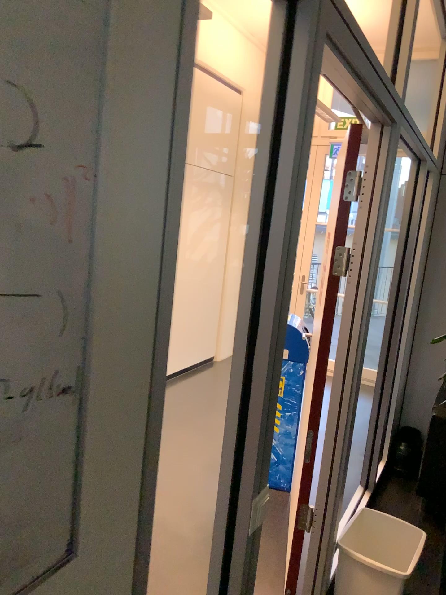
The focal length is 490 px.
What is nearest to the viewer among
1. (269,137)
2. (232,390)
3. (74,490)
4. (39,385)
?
(39,385)

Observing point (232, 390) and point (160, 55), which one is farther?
point (232, 390)

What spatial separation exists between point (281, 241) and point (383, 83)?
930 mm

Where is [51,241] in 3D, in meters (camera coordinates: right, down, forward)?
(-0.15, -0.04, 0.45)

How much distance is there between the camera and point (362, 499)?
2.75 meters

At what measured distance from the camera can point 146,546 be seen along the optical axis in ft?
2.42

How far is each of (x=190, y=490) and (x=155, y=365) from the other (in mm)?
2773

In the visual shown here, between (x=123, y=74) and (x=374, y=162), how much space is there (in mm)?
1571

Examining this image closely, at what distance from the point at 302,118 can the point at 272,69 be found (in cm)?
13

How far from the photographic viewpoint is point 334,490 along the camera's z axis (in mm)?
2088

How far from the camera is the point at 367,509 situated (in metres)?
2.62

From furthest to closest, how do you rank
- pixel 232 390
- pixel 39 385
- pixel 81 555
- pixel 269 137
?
pixel 232 390 → pixel 269 137 → pixel 81 555 → pixel 39 385

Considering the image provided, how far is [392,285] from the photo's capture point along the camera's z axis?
2969mm

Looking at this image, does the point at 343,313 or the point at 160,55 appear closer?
the point at 160,55

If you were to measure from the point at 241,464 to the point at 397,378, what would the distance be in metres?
2.26

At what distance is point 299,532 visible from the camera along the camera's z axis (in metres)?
2.17

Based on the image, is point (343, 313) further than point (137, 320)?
Yes

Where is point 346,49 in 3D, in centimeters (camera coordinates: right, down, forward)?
(31, -61, 124)

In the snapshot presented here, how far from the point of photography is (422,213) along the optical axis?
9.59 feet

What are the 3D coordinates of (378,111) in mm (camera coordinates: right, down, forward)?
(529, -607, 1674)

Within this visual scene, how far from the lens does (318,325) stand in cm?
208

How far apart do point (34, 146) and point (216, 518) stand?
3.26ft

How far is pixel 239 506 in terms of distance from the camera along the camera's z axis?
1.14 meters
